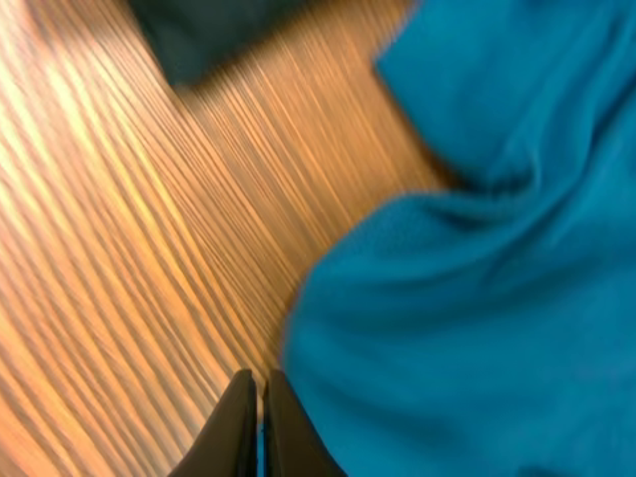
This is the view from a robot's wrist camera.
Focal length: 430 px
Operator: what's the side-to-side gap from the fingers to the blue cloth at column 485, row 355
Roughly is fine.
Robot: Should be 12 cm right.
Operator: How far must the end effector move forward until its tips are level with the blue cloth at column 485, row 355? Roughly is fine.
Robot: 11 cm forward.
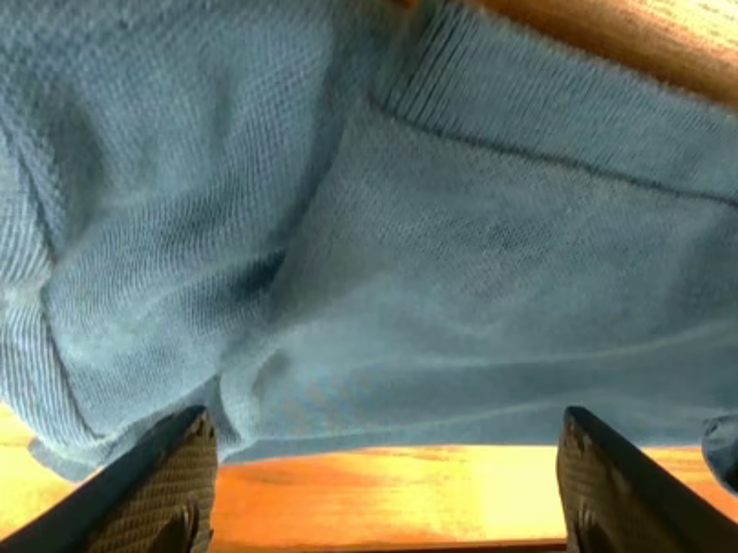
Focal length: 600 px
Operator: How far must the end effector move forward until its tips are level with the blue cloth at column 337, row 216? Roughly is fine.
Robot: 6 cm forward.
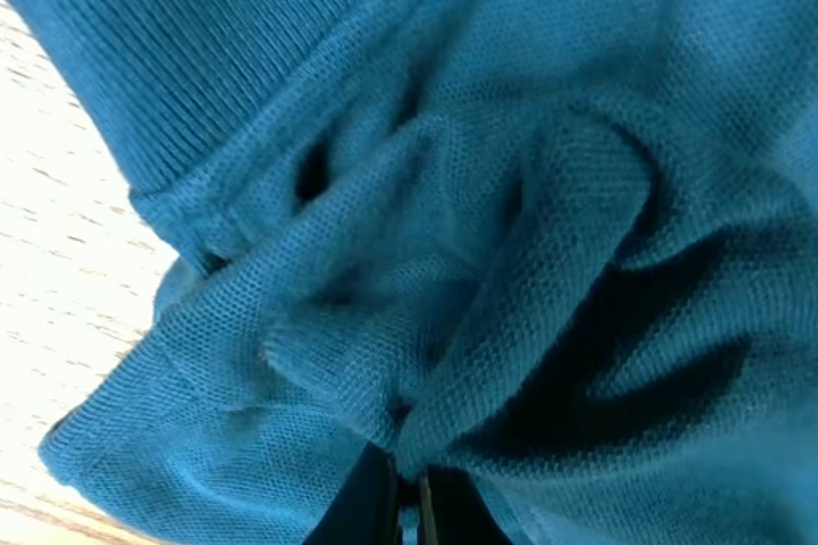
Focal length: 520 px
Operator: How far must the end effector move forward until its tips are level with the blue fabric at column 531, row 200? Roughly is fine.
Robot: 2 cm forward.
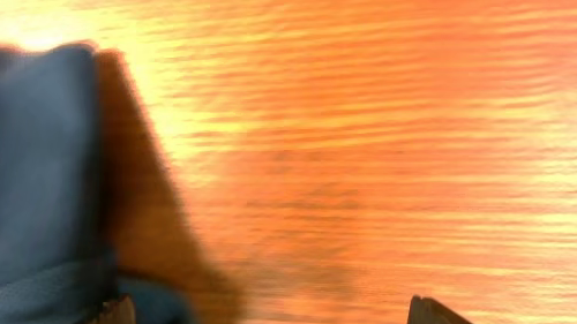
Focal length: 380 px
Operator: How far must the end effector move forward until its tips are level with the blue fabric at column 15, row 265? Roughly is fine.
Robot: 3 cm forward.
